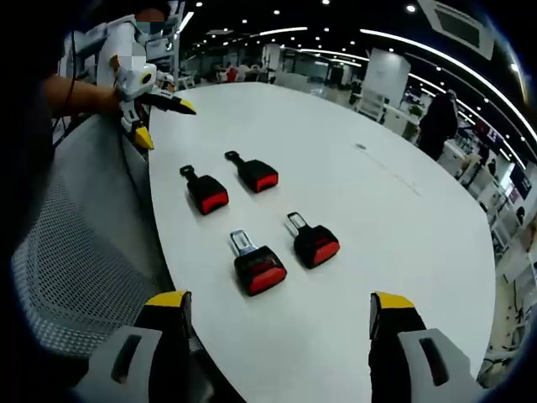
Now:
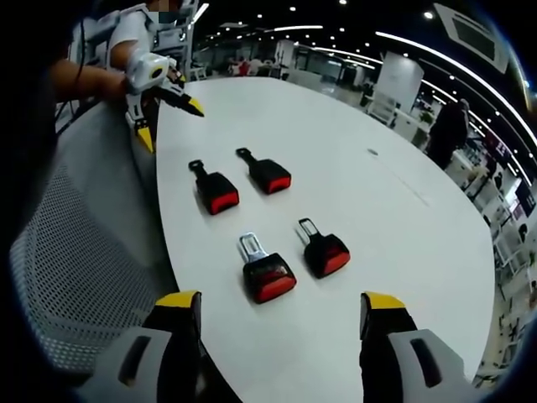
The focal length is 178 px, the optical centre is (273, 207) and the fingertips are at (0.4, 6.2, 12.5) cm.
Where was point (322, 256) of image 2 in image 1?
[311, 247]
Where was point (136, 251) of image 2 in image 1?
[132, 254]
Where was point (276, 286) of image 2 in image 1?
[267, 277]
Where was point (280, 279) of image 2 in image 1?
[270, 270]
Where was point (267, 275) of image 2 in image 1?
[257, 267]
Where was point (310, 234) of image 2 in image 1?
[298, 227]
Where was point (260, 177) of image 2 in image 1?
[248, 177]
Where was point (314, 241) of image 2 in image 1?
[302, 233]
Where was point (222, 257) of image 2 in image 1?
[214, 253]
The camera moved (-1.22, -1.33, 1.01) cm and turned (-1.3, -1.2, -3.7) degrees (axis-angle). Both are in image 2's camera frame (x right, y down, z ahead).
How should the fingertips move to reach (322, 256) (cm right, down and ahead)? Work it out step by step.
Match in image 1: (311, 247)
Lens distortion: too large to triangulate
Depth ≈ 20.7 cm
Right of the camera ≈ 6.0 cm
Down from the camera ≈ 6.0 cm
From the fingertips = (right, down, depth) - fingertips = (6.0, 6.0, 20.7) - (0.4, 6.2, 12.5) = (5.6, -0.2, 8.2) cm
Between the fingers? no
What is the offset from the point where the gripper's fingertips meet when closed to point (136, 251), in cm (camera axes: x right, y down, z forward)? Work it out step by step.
Match in image 1: (132, 254)
Lens distortion: too large to triangulate
Depth ≈ 18.8 cm
Right of the camera ≈ -19.1 cm
Down from the camera ≈ 6.1 cm
From the fingertips = (right, down, depth) - fingertips = (-19.1, 6.1, 18.8) - (0.4, 6.2, 12.5) = (-19.5, -0.1, 6.3) cm
Between the fingers? no
